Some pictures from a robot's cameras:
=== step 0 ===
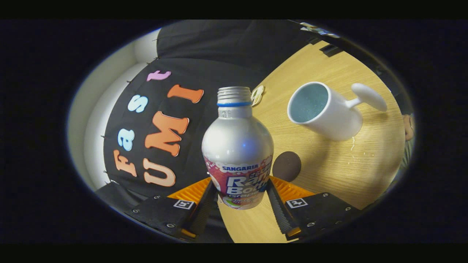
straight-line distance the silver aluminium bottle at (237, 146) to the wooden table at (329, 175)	0.122 m
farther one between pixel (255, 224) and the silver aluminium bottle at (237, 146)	pixel (255, 224)
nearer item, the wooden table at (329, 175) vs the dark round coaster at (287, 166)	the wooden table
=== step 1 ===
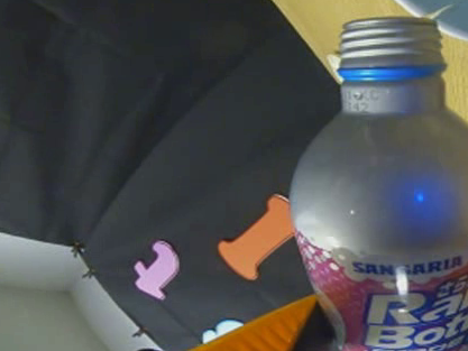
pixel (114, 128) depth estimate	0.763 m
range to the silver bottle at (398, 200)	0.077 m
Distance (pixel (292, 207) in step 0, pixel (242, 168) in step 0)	0.050 m
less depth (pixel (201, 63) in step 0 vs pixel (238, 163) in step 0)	pixel (238, 163) in step 0
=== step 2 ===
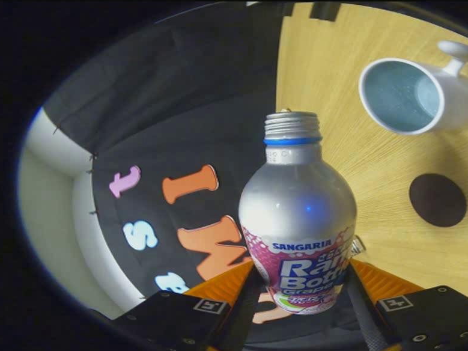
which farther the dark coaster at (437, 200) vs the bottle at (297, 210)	the dark coaster
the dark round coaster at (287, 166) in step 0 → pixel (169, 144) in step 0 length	0.704 m
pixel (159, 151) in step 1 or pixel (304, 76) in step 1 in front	pixel (304, 76) in step 1
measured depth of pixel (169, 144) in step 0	0.672 m
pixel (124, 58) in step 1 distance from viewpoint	0.677 m
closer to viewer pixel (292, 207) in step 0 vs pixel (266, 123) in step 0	pixel (292, 207) in step 0
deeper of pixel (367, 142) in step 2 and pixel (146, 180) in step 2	pixel (146, 180) in step 2
